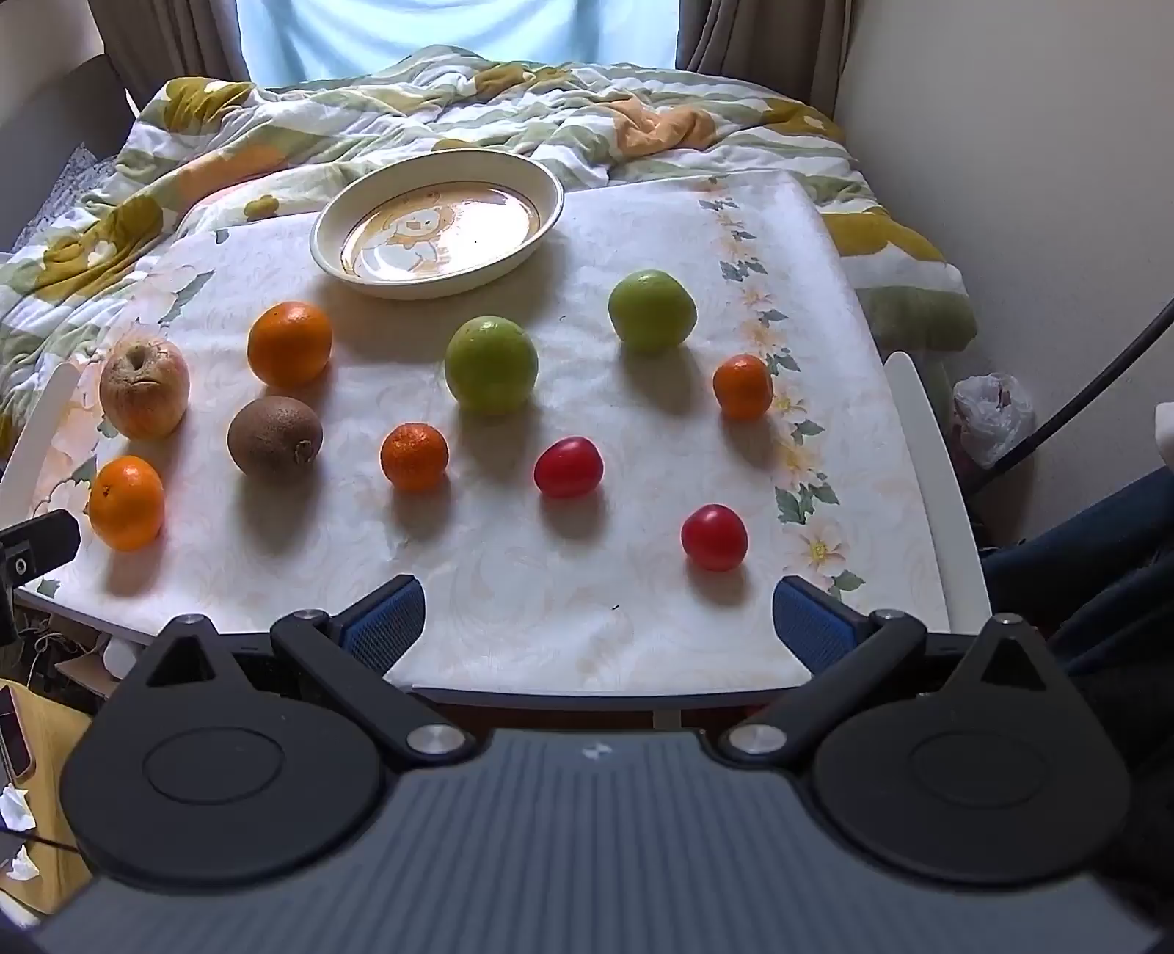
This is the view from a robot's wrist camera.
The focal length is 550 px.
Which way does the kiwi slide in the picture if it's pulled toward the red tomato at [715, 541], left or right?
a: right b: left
a
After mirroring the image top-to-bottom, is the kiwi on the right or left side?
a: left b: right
a
